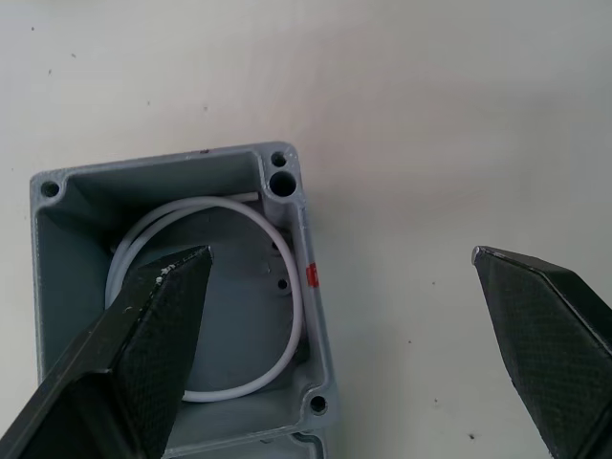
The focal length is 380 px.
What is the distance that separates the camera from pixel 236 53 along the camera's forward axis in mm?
148

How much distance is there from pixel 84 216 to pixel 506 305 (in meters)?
0.115

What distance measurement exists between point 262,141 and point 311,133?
19 millimetres

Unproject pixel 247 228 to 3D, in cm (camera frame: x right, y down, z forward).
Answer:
(-2.1, 0.0, 13.2)

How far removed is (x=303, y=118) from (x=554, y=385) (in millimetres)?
114

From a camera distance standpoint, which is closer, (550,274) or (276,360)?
(550,274)

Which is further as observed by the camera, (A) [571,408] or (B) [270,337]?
(B) [270,337]

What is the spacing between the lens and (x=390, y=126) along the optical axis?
14.6 centimetres

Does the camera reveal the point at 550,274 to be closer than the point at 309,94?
Yes

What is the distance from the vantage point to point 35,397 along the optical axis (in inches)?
2.15

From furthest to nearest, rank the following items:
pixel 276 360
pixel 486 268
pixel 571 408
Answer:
1. pixel 276 360
2. pixel 486 268
3. pixel 571 408

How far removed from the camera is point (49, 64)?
142 millimetres

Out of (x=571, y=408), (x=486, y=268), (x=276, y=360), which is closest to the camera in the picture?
(x=571, y=408)

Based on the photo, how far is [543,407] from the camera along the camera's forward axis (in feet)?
0.239

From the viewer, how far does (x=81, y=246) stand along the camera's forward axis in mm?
111

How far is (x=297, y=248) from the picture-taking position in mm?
110

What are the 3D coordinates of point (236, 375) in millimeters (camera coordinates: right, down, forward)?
(-23, 48, 123)

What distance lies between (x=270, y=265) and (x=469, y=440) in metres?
0.088

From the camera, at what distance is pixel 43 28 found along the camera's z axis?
145 mm

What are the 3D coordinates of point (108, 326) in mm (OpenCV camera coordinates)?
(-33, 16, 62)

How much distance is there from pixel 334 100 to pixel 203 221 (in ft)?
0.224

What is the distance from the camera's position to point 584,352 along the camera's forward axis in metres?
0.062
